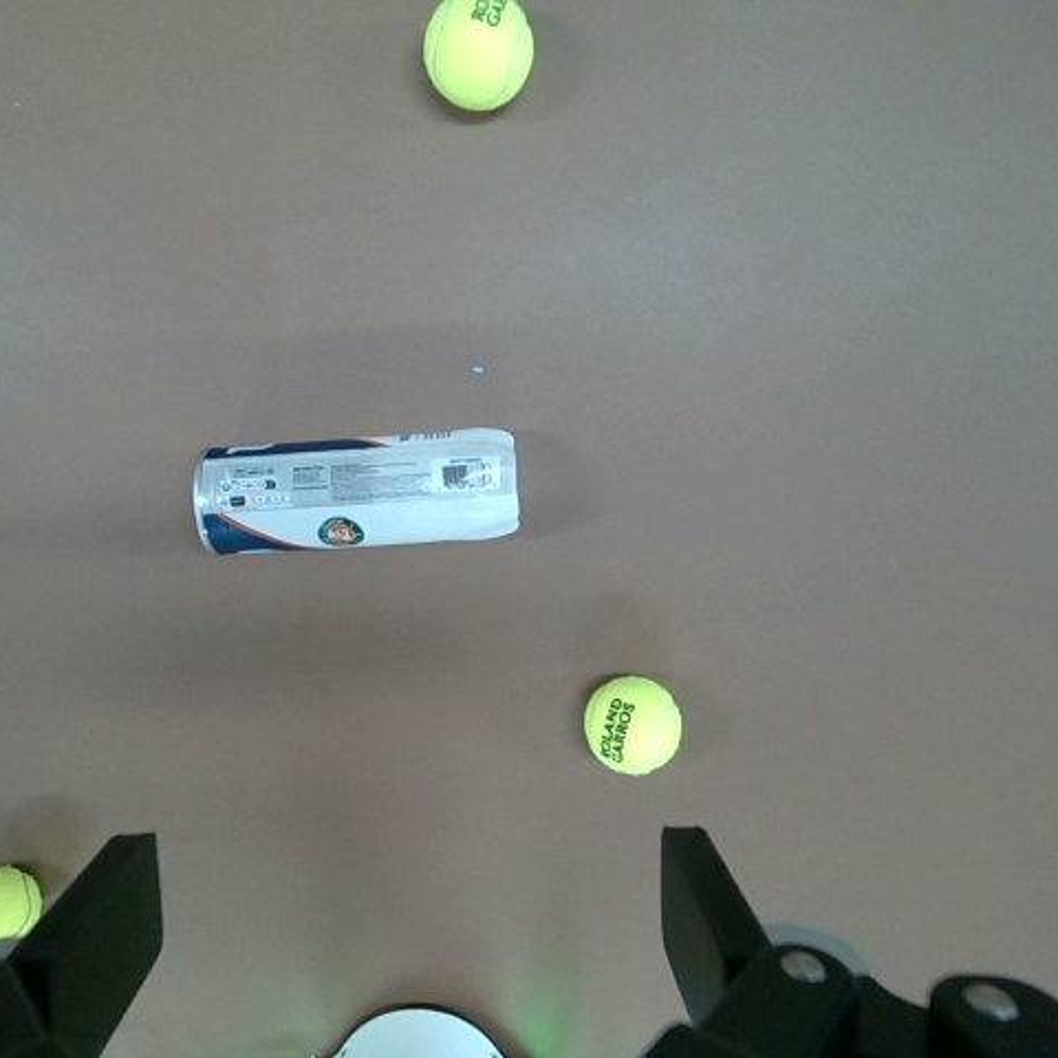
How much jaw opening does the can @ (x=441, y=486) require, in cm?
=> 6.9 cm
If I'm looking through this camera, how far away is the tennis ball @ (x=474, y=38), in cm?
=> 50.7 cm
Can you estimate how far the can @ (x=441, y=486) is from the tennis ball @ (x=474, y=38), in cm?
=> 27.0 cm
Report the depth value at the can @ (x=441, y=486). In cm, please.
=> 54.6 cm
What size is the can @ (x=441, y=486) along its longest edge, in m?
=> 0.210 m
